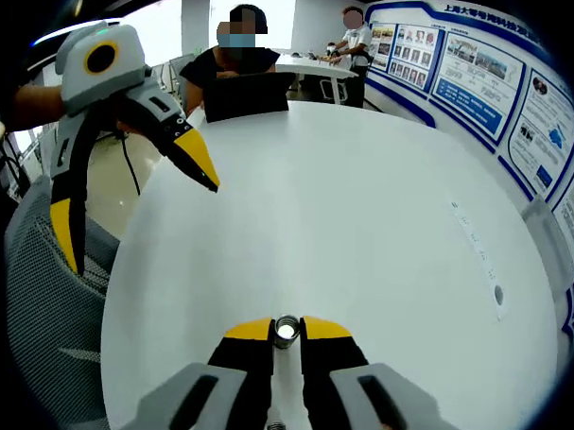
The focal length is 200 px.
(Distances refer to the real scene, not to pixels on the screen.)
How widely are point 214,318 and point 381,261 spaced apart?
0.199 m

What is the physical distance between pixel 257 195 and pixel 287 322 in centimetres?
19.7

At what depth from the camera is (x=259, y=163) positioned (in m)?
0.330

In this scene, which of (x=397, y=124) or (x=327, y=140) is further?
(x=397, y=124)

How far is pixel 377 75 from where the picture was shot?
2854mm

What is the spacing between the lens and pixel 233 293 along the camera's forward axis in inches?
7.27

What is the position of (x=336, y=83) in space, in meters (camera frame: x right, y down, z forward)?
(0.491, -1.338, 1.661)

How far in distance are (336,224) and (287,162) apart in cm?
14.8

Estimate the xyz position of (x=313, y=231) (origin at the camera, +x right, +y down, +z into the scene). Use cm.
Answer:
(3.3, 2.0, 24.4)

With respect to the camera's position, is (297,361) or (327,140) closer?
(297,361)

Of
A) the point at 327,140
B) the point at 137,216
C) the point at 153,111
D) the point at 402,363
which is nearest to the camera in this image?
the point at 153,111

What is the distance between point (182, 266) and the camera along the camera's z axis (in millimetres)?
197

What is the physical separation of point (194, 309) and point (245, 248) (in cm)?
9.0

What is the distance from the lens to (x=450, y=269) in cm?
21.4

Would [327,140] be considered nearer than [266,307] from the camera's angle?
No

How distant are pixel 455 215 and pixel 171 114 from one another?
18.26 inches

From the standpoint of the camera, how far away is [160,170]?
310 mm

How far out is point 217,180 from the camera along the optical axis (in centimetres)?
12.6

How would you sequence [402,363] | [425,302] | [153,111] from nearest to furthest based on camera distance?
[153,111] → [402,363] → [425,302]

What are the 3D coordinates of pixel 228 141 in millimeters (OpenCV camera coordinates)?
(-120, -153, 380)

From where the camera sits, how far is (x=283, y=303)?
18.2cm

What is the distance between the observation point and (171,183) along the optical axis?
28.7cm

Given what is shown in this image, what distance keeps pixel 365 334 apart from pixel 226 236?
189 mm
